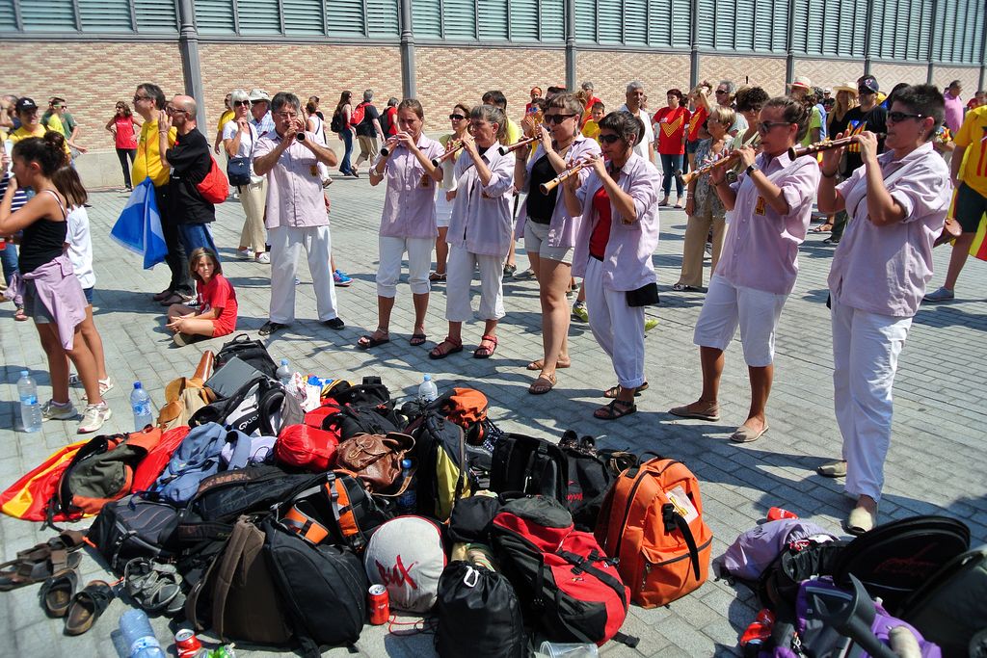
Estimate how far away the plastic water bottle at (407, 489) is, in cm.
409.4
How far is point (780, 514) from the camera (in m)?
4.078
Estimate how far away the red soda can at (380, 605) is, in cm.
347.3
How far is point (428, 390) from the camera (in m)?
5.668
